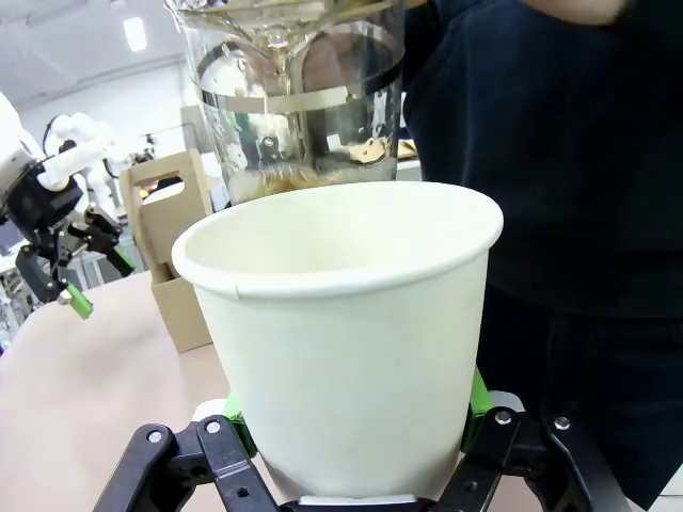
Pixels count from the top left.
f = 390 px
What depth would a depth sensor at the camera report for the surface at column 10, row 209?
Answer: Estimated at 310 millimetres.
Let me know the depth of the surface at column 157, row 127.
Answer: It's about 5347 millimetres away.
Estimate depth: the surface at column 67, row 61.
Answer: About 3319 millimetres from the camera.
